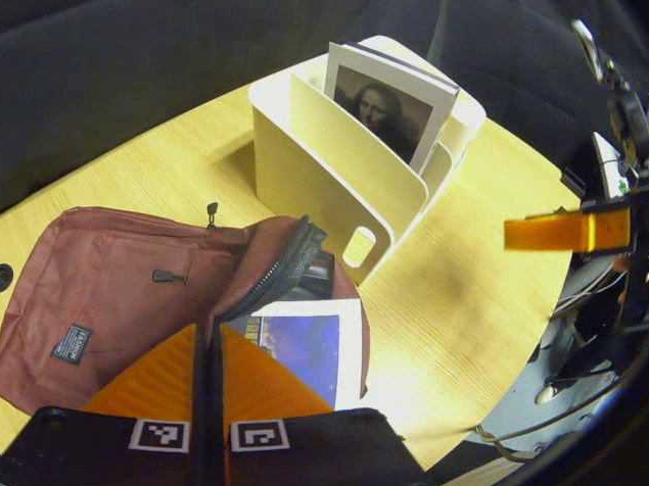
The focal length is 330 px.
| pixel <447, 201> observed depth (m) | 0.535 |
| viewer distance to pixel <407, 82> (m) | 0.309 |
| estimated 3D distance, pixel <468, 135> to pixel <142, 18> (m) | 0.508 |
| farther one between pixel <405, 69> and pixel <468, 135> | pixel <468, 135> |
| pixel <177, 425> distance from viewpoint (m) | 0.066 |
